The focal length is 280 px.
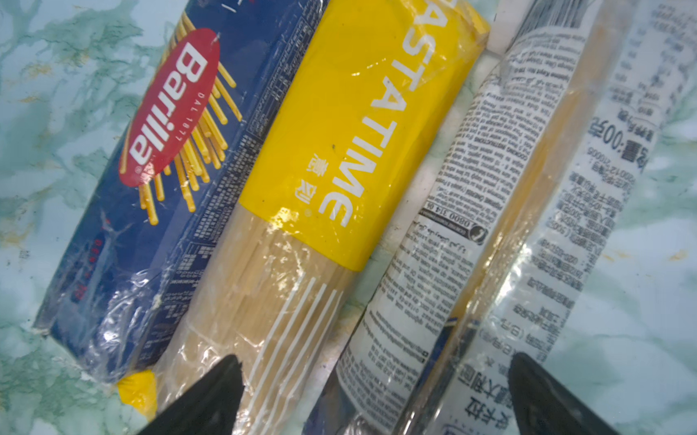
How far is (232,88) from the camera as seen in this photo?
0.15 meters

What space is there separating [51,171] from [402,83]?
264mm

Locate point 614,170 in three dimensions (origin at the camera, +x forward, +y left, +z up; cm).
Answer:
(10.3, -10.8, 1.8)

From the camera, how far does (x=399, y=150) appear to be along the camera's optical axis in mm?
132

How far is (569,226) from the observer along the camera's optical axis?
0.10 meters

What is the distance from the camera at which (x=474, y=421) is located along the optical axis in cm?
10.9

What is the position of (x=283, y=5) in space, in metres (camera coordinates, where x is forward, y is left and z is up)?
(0.146, 0.033, 0.104)

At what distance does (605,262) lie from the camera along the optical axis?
12.5 cm

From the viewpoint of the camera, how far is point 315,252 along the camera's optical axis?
5.22 inches

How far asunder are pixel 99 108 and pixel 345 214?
214 mm

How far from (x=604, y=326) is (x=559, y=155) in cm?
8.4

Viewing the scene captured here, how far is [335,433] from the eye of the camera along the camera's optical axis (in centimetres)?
12.5

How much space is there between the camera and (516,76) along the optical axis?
4.54 inches

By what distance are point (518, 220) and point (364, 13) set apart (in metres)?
0.12

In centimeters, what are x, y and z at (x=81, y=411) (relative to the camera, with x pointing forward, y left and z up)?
(19.9, 17.2, -11.7)

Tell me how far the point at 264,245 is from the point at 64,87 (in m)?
0.23

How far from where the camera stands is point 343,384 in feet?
0.43

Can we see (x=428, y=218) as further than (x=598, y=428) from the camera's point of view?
Yes

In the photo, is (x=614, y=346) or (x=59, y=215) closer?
(x=614, y=346)

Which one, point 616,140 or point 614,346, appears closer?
point 616,140

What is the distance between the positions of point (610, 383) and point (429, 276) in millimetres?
101

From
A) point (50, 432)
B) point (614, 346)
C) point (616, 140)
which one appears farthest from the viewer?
point (50, 432)

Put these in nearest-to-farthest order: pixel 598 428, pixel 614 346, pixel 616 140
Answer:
pixel 598 428 → pixel 616 140 → pixel 614 346
